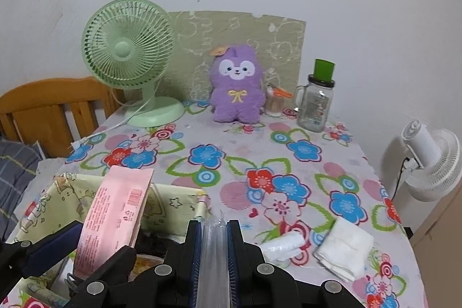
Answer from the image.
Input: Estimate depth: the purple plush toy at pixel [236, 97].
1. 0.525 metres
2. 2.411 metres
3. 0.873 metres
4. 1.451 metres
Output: 1
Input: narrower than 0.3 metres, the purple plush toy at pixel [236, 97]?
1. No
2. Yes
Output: 2
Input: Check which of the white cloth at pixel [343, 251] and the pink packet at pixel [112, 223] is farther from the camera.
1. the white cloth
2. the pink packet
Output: 1
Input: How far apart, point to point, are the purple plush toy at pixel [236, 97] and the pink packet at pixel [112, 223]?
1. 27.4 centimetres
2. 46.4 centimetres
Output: 2
